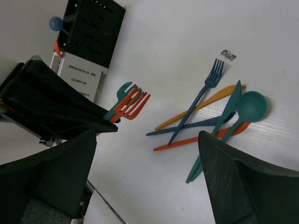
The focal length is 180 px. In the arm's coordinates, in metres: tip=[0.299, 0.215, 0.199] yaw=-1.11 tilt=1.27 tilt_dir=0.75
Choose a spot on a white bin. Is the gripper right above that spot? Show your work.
White bin: at (81, 77)
Where the gripper would land: (232, 148)
Offset right in the picture ≈ -0.357 m
Offset up in the picture ≈ 0.209 m
Picture right, in the arm's axes = (cos(yaw), sin(yaw)) = (cos(-1.11), sin(-1.11)) = (0.445, -0.896)
Picture up, in the arm's axes = (-sin(yaw), cos(yaw)) = (0.896, 0.445)
Move = offset right × picture right + offset up × picture up = -0.357 × (0.445, -0.896) + 0.209 × (0.896, 0.445) = (0.028, 0.413) m
Goal = tip + move = (0.299, 0.215) + (0.028, 0.413) = (0.327, 0.628) m
Distance to move = √(0.028² + 0.413²) = 0.414 m
Lined up (within 0.02 m)? 0.414 ≥ 0.02, so no
